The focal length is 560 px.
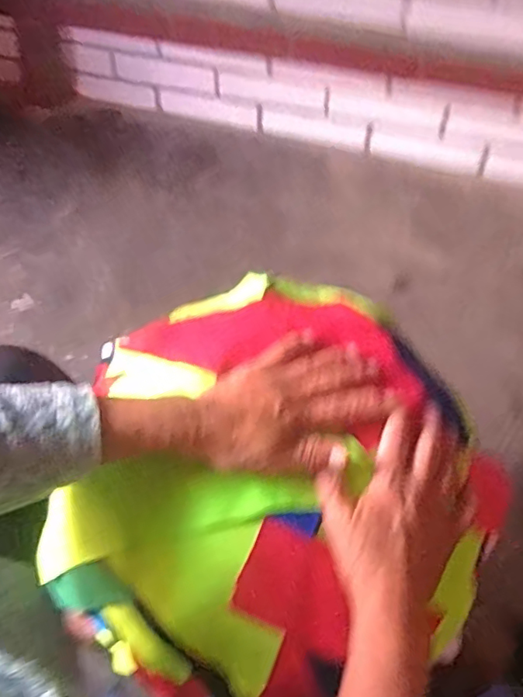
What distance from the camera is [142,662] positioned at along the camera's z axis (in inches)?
15.97

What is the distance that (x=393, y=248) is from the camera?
110.6 cm

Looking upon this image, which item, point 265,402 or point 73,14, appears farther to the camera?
point 73,14

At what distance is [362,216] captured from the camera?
114.1 centimetres

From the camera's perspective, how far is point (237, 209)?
3.871 feet

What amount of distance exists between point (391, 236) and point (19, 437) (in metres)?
0.904

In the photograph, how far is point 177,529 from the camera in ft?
1.301

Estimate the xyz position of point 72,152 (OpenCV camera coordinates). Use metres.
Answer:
(-0.404, -0.414, 1.184)

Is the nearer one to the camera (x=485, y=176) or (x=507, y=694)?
(x=507, y=694)

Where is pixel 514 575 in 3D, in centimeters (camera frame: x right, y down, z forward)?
(37.8, 34.3, 85.0)

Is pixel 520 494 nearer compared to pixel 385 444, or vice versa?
pixel 385 444

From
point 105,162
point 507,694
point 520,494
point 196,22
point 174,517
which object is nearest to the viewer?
point 174,517

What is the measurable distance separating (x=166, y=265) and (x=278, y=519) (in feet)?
2.646

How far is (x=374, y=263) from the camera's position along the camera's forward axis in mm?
1100

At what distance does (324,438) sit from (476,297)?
0.763 m

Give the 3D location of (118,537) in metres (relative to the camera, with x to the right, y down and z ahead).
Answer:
(-0.110, 0.145, 0.414)

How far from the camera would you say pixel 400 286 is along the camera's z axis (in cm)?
108.3

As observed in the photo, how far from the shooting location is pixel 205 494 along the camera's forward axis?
0.399m

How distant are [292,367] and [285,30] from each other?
33.50 inches

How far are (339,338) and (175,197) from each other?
79.7 cm

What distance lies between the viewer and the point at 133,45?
1.146 meters

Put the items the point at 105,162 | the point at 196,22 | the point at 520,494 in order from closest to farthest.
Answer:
the point at 520,494 < the point at 196,22 < the point at 105,162

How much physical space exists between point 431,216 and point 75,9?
81.7cm
